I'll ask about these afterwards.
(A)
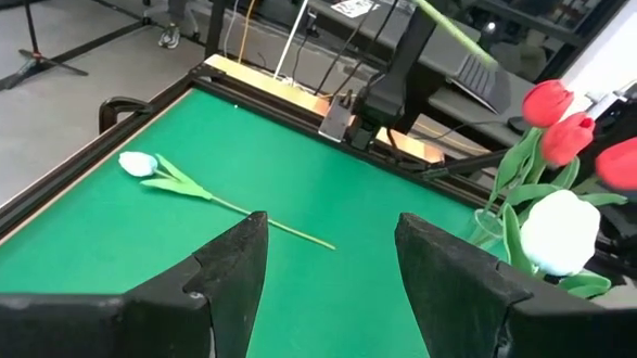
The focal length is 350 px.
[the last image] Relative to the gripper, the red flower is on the right.
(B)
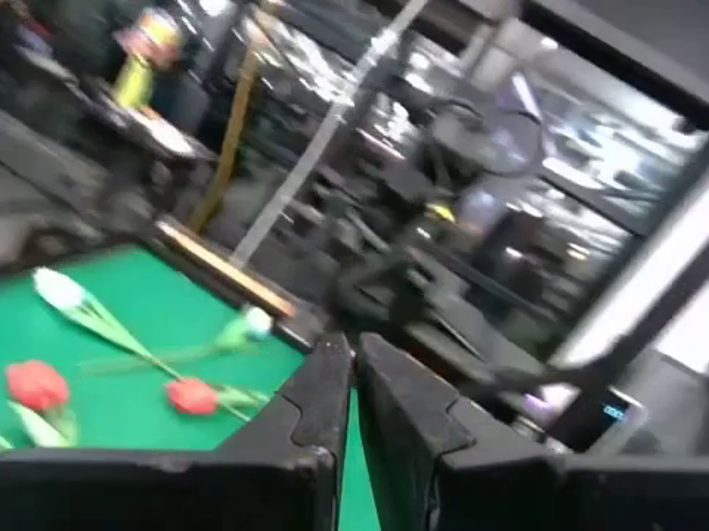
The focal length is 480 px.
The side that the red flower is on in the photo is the left.
